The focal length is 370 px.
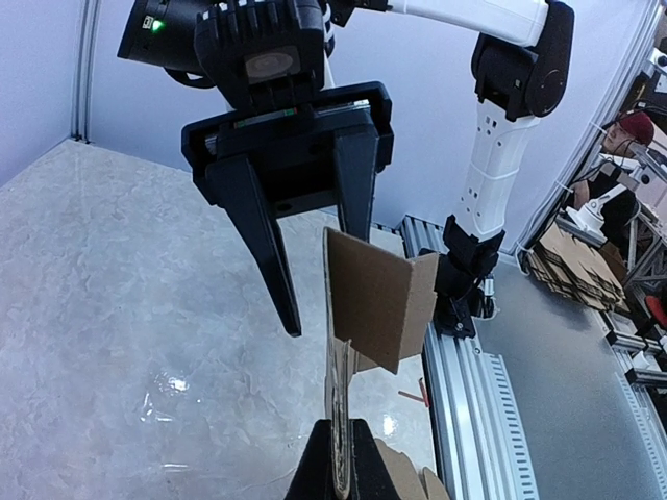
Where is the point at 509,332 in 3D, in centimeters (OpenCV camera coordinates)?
(29.7, 14.0, 56.9)

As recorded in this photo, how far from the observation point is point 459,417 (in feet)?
1.34

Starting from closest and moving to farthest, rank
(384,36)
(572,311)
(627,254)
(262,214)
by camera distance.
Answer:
(262,214), (384,36), (572,311), (627,254)

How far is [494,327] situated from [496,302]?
75 millimetres

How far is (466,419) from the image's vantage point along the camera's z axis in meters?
0.41

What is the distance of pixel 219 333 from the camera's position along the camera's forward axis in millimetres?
397

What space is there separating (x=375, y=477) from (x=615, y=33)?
81.8 cm

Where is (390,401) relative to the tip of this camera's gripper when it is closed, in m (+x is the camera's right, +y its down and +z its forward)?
(0.063, 0.124, 0.307)

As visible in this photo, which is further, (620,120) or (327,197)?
(620,120)

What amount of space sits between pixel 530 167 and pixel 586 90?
20.5cm

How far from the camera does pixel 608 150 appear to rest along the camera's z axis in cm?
61.5

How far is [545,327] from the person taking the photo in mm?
617

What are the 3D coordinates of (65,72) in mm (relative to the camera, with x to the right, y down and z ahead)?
(-514, -341, 513)

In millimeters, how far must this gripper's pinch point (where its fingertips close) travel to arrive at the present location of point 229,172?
110

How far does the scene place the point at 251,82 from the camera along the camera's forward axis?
109 millimetres

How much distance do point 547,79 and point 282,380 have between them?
424 millimetres

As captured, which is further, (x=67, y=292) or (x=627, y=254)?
(x=627, y=254)

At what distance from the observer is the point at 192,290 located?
0.43 metres

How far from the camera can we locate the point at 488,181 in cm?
43.0

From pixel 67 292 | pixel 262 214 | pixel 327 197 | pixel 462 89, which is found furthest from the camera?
pixel 462 89

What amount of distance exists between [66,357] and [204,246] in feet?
0.82

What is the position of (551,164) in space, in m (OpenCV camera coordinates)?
(0.453, -0.181, 0.663)

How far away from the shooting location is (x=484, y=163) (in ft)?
1.39

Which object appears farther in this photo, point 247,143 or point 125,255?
point 125,255

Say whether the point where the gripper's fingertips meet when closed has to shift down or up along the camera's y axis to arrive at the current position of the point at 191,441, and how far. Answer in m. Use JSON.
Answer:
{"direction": "down", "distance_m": 0.125}

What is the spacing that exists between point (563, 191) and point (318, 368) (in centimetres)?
63.6

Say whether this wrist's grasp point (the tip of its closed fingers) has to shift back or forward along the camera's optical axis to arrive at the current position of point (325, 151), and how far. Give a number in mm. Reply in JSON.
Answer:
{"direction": "forward", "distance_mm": 68}
